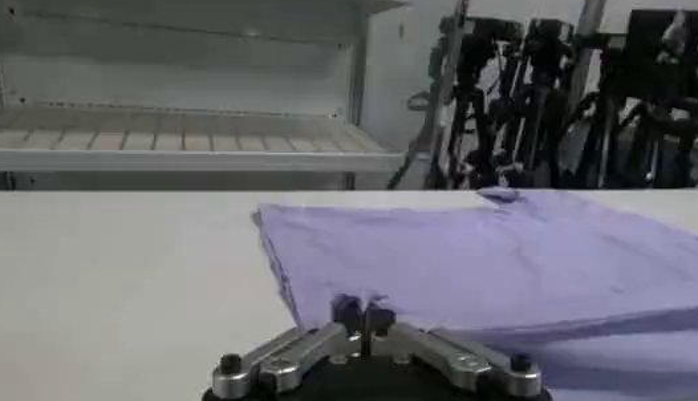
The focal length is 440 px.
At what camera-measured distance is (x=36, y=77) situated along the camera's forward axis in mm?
1021

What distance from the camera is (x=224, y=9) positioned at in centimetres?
111.9

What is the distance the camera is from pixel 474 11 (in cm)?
158.8

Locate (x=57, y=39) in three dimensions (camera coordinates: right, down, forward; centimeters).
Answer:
(-68.5, -37.9, 101.0)

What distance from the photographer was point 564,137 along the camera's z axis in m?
1.595

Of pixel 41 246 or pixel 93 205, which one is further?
pixel 93 205

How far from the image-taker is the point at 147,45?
1084 mm

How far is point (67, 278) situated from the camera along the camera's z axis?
33.1cm

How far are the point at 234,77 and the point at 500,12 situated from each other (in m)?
1.042

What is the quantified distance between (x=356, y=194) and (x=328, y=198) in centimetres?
4.4

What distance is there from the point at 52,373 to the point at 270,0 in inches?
43.29

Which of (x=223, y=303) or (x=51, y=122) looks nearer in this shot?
(x=223, y=303)

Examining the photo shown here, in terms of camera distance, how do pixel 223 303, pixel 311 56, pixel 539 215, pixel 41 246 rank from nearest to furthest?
pixel 223 303 → pixel 41 246 → pixel 539 215 → pixel 311 56

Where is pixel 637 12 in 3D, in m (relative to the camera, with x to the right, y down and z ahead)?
(1.205, -0.783, 1.866)

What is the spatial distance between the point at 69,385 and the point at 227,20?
106.8 centimetres

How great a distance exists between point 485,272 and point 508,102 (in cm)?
76.2

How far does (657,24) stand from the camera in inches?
70.19

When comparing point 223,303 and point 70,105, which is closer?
point 223,303

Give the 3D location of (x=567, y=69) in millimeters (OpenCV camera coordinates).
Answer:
(746, -446, 1520)

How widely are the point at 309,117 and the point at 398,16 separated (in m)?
0.385

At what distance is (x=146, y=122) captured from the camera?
102.1 cm

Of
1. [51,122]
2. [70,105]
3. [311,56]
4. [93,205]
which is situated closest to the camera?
[93,205]

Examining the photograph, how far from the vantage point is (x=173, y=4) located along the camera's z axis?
107.2 cm
